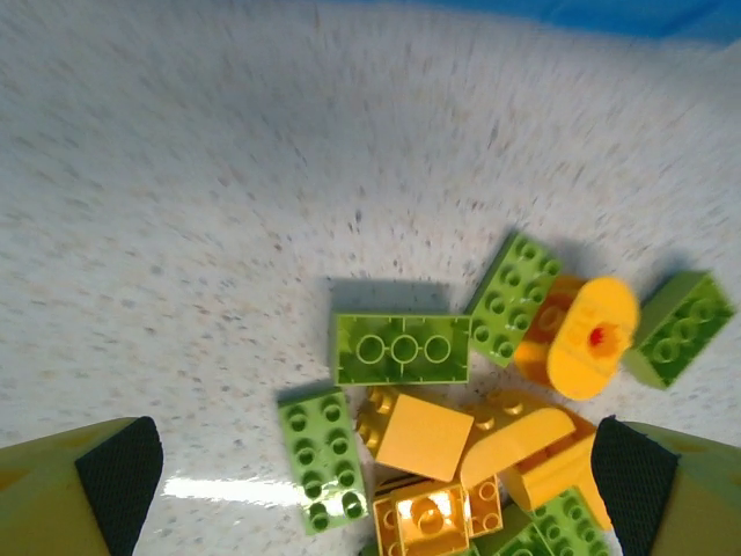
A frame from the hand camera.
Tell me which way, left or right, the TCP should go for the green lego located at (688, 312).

right

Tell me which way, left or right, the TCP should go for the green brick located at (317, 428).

left

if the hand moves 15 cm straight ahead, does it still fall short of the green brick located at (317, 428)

no

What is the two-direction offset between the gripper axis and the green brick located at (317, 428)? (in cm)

2.7 cm to the left, 8.4 cm down

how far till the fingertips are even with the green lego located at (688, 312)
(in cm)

14.5 cm

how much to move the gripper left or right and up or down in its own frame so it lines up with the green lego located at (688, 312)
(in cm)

17.0 cm to the right, 5.5 cm down

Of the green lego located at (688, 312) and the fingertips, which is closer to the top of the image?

the green lego located at (688, 312)

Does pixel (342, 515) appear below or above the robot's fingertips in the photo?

below

